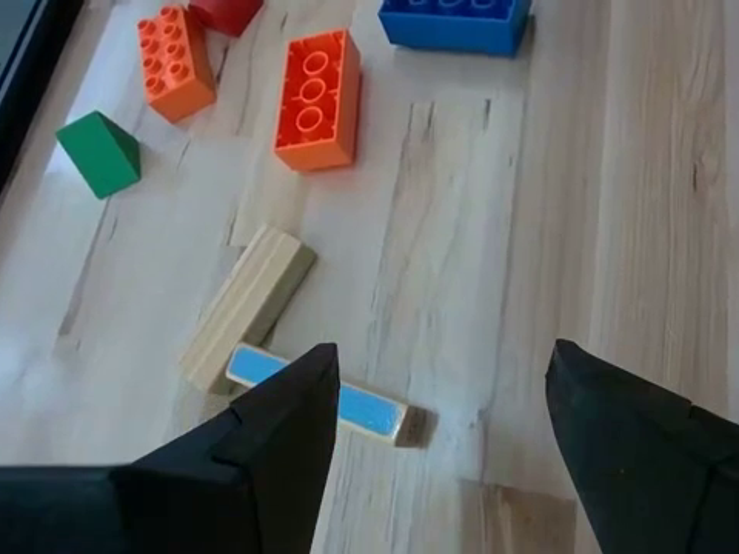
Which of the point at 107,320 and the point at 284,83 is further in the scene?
the point at 107,320

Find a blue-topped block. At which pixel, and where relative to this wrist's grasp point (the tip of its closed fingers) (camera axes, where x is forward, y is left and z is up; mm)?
[359, 408], offset (64, 19, -26)

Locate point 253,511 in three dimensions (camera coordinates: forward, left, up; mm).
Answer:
(61, 14, -28)

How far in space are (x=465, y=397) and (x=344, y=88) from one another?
5.88 inches

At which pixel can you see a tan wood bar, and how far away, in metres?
(244, 308), 0.216 metres

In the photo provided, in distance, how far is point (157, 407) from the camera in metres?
0.23

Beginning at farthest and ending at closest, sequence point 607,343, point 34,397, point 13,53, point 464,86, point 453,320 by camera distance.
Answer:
point 13,53 > point 34,397 > point 464,86 > point 453,320 > point 607,343

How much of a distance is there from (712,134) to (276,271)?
183mm

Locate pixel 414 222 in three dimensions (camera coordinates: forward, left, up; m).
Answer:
(0.218, -0.020, 0.024)

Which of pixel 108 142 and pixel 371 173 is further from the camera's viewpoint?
pixel 108 142

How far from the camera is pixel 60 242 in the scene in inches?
11.64

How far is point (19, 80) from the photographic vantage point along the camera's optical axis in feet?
1.13

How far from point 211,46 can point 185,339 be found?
0.18 metres

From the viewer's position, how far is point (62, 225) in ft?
0.98

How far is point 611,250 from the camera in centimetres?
18.4

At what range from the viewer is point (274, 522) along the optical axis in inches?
2.67

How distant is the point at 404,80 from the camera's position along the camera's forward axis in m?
0.25

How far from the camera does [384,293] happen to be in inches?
8.35

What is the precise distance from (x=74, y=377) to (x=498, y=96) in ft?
0.82
